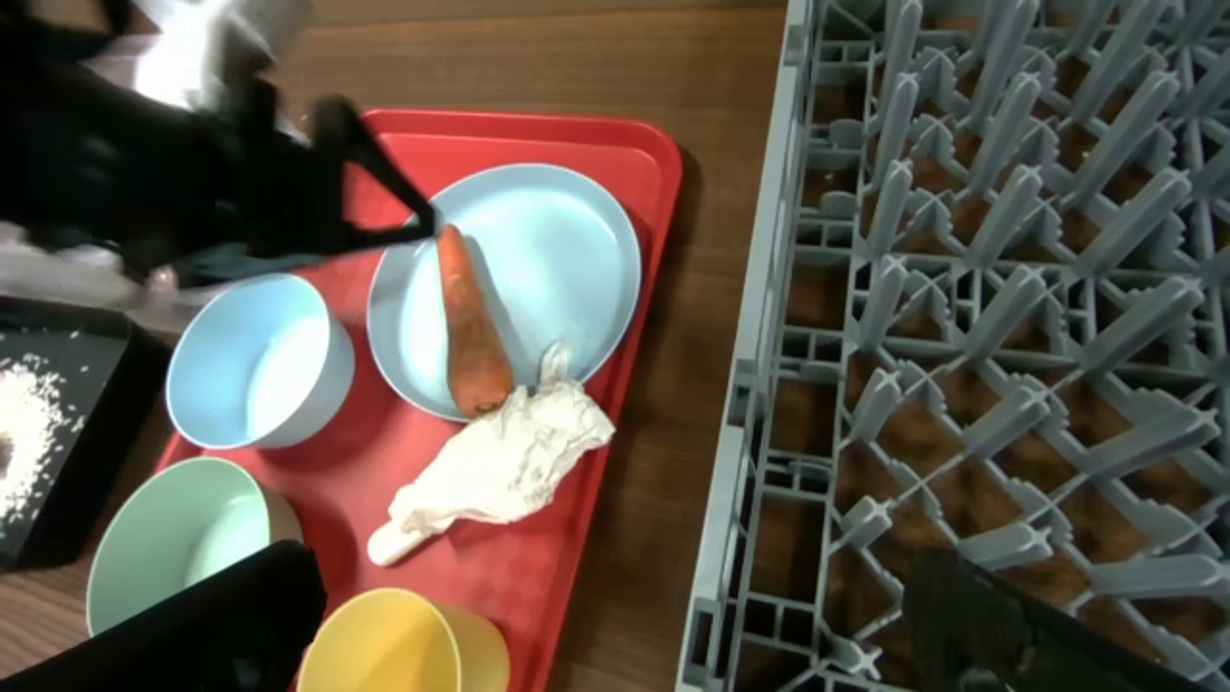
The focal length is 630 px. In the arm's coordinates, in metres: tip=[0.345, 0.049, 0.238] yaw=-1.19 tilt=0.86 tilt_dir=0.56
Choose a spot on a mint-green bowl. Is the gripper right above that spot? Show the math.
Mint-green bowl: at (198, 518)
Going straight down, the gripper lands at: (690, 600)
Offset right in the picture ≈ -0.311 m
Offset up in the picture ≈ 0.049 m
Picture right, in the arm's axes = (cos(yaw), sin(yaw)) = (cos(-1.19), sin(-1.19)) = (0.372, -0.928)
Picture up, in the arm's axes = (-sin(yaw), cos(yaw)) = (0.928, 0.372)
Move = offset right × picture right + offset up × picture up = -0.311 × (0.372, -0.928) + 0.049 × (0.928, 0.372) = (-0.070, 0.307) m
Target = tip + move = (0.345, 0.049) + (-0.070, 0.307) = (0.275, 0.356) m
Length of the move = √((-0.070)² + 0.307²) = 0.315 m
Lined up (within 0.02 m)? 0.315 ≥ 0.02, so no
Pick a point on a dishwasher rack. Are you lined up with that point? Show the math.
Dishwasher rack: at (954, 79)
Going straight down, the gripper lands at: (690, 600)
Offset right in the picture ≈ 0.165 m
Offset up in the picture ≈ 0.288 m
Picture right, in the arm's axes = (cos(yaw), sin(yaw)) = (cos(-1.19), sin(-1.19)) = (0.372, -0.928)
Picture up, in the arm's axes = (-sin(yaw), cos(yaw)) = (0.928, 0.372)
Move = offset right × picture right + offset up × picture up = 0.165 × (0.372, -0.928) + 0.288 × (0.928, 0.372) = (0.329, -0.046) m
Target = tip + move = (0.345, 0.049) + (0.329, -0.046) = (0.674, 0.003) m
Length of the move = √(0.329² + (-0.046)²) = 0.332 m
Lined up (within 0.02 m)? 0.332 ≥ 0.02, so no
